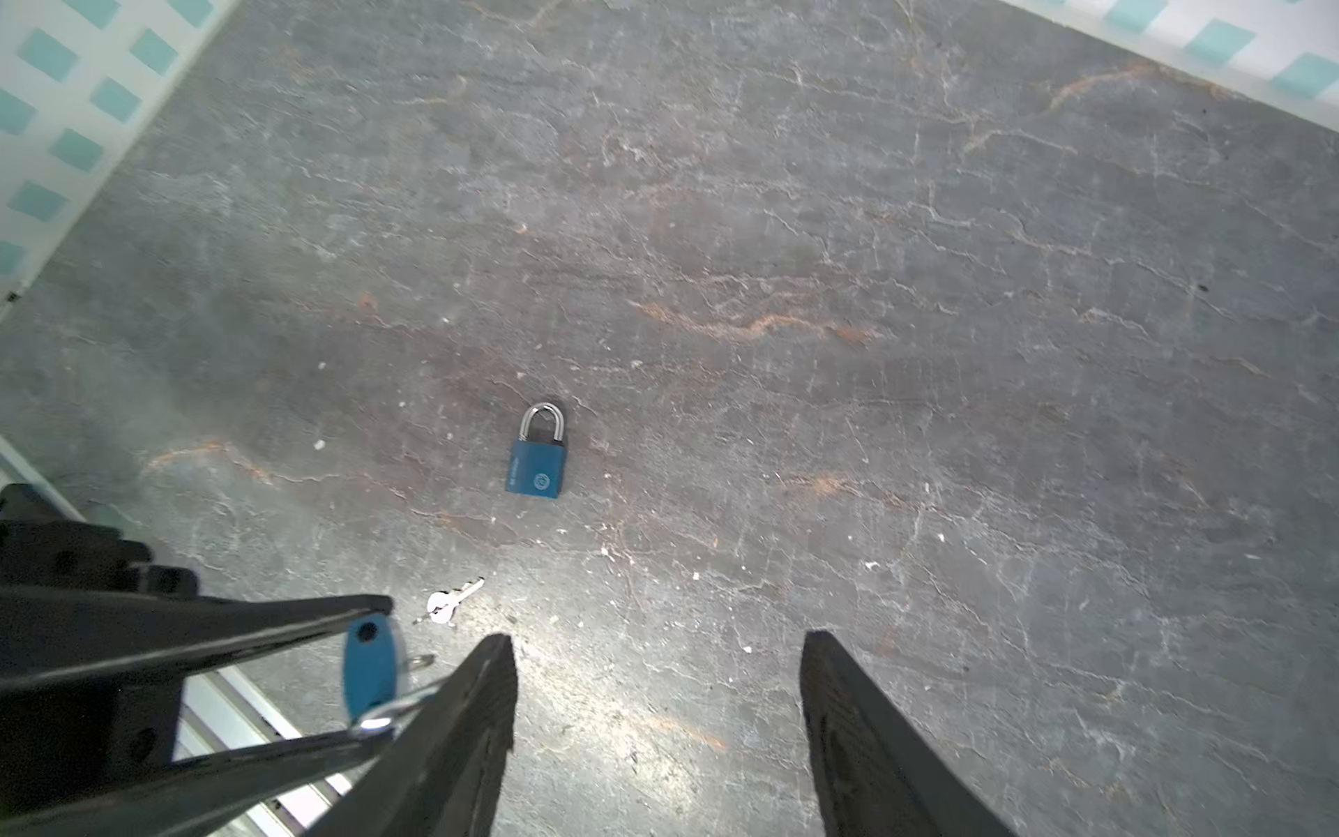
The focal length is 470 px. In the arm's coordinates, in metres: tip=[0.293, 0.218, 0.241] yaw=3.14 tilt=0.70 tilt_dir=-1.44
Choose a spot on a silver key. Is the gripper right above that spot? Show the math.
Silver key: pixel (443, 600)
Where the gripper would land: (692, 562)
Offset right in the image ≈ -0.176 m
Offset up in the image ≈ -0.024 m
Image right, in the arm's axes = (cos(yaw), sin(yaw)) = (cos(3.14), sin(3.14)) = (-1.000, 0.002)
Image up, in the arm's axes = (-sin(yaw), cos(yaw)) = (-0.002, -1.000)
Move = offset right × image right + offset up × image up = -0.176 × (-1.000, 0.002) + (-0.024) × (-0.002, -1.000) = (0.176, 0.024) m
New position = tip + move = (0.293, 0.218) + (0.176, 0.024) = (0.469, 0.242) m
Length of the move = √(0.176² + 0.024²) = 0.178 m
Lined up (within 0.02 m)? 0.178 ≥ 0.02, so no
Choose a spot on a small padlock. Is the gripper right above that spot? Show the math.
Small padlock: pixel (537, 457)
Where the gripper would land: (692, 562)
Offset right in the image ≈ -0.105 m
Offset up in the image ≈ 0.067 m
Image right, in the arm's axes = (cos(yaw), sin(yaw)) = (cos(3.14), sin(3.14)) = (-1.000, 0.002)
Image up, in the arm's axes = (-sin(yaw), cos(yaw)) = (-0.002, -1.000)
Move = offset right × image right + offset up × image up = -0.105 × (-1.000, 0.002) + 0.067 × (-0.002, -1.000) = (0.105, -0.067) m
New position = tip + move = (0.293, 0.218) + (0.105, -0.067) = (0.398, 0.151) m
Length of the move = √(0.105² + (-0.067)²) = 0.125 m
Lined up (within 0.02 m)? 0.125 ≥ 0.02, so no
